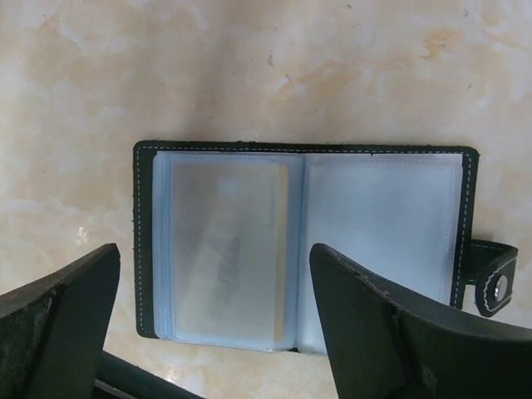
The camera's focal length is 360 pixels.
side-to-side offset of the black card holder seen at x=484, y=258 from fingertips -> Maybe 0.117m to the right.
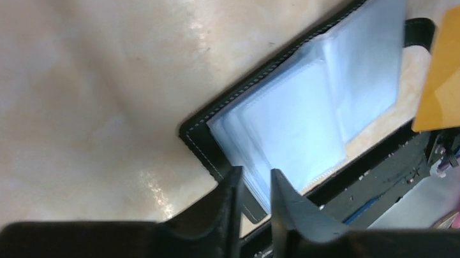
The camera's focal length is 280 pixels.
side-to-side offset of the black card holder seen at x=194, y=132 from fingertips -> Maybe 0.028m to the left.
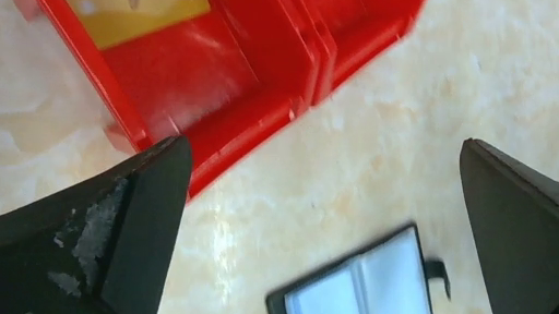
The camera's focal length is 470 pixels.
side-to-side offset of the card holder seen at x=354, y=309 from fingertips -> Maybe 0.026m to the right.
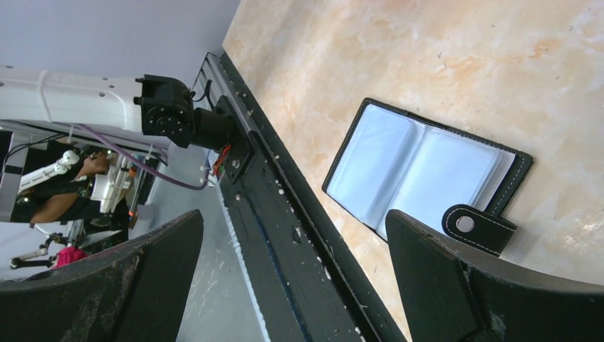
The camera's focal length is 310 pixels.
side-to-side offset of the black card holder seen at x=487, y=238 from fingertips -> Maybe 0.112m to the right.
